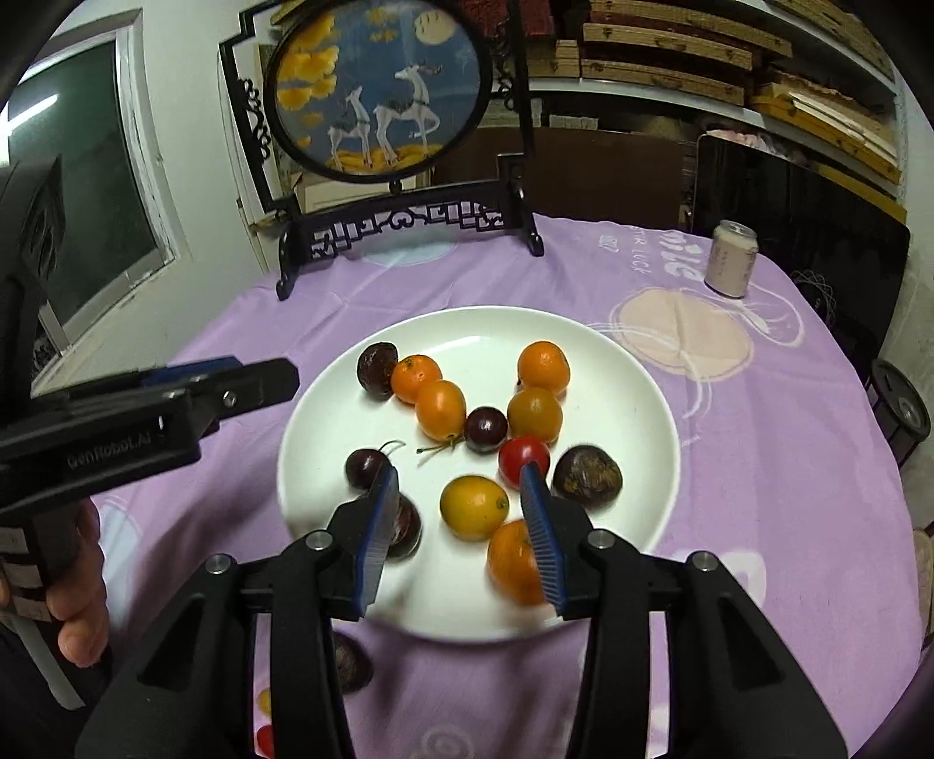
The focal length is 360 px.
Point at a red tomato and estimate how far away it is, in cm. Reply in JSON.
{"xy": [517, 452], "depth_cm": 19.9}
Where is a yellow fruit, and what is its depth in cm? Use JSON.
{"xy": [474, 504], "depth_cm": 17.4}
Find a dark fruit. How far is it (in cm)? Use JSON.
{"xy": [588, 478], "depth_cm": 18.4}
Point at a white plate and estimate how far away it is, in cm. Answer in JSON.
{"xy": [436, 594], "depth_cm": 16.5}
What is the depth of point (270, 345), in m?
0.38
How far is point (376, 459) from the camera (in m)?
0.20
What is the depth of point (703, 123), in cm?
73.1
